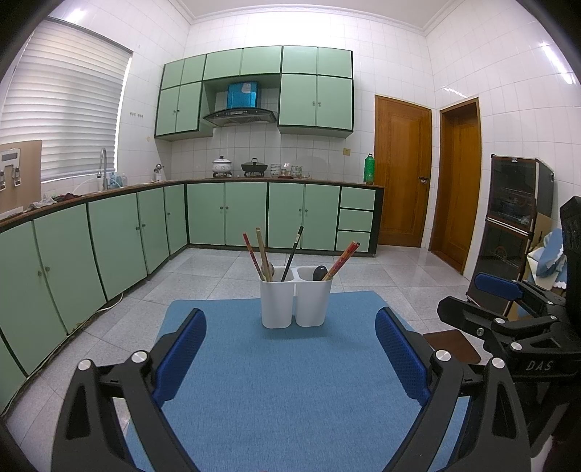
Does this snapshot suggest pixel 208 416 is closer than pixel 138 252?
Yes

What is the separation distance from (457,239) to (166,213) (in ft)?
10.763

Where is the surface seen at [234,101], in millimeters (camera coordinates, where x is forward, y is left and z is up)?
(2099, 644, 1659)

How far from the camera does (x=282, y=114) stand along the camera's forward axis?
2015 mm

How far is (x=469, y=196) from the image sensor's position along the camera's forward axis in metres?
1.929

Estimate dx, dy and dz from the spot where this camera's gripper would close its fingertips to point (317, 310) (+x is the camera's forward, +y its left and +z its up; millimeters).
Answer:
(334, -59, -103)

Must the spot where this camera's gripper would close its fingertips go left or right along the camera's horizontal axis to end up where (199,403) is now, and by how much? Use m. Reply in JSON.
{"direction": "left", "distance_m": 0.141}

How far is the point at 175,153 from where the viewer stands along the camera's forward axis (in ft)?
8.435

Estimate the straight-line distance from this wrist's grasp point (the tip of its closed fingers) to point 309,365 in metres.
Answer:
0.301

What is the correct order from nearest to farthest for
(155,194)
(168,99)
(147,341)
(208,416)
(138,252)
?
(208,416)
(147,341)
(138,252)
(155,194)
(168,99)

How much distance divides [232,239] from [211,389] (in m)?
2.173

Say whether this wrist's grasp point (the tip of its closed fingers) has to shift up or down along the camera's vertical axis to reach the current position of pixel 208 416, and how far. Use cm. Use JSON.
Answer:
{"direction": "down", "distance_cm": 21.7}

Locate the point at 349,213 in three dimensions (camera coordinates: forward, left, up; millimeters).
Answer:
(2226, -604, 340)

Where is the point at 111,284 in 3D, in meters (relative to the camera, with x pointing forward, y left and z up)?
(1.163, 1.239, -0.262)

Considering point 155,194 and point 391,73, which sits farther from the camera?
point 391,73

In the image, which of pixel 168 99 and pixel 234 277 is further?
pixel 168 99

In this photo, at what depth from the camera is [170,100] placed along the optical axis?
6.395 feet

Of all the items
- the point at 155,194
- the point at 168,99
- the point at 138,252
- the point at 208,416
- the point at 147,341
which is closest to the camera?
the point at 208,416

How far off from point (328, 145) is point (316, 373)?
2.638m

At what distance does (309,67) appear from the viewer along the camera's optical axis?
1.811m

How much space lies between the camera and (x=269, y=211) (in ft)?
7.427

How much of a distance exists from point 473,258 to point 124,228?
3171mm

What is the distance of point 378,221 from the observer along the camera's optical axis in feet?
7.317

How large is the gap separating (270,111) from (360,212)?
1.424 meters

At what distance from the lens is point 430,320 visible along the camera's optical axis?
1252mm

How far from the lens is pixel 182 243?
2.243 meters

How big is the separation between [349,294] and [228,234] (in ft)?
6.422
